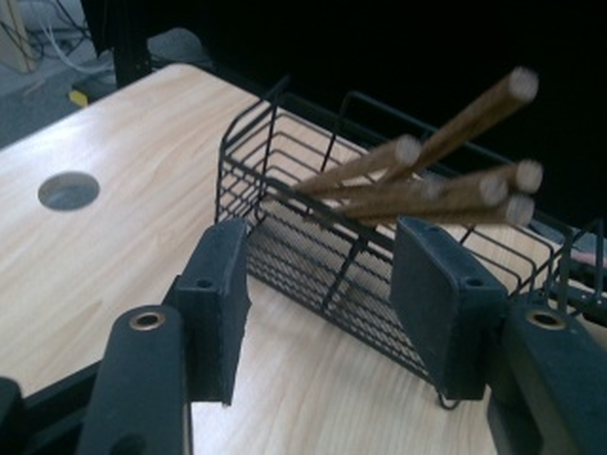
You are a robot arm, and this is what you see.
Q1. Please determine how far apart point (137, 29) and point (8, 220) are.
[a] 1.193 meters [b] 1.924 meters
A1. a

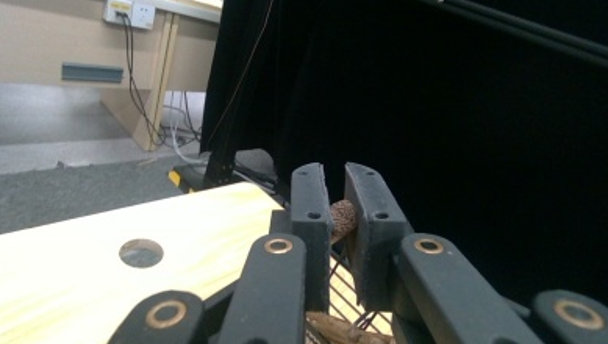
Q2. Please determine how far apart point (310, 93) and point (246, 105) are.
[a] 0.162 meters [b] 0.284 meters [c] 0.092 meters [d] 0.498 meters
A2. b

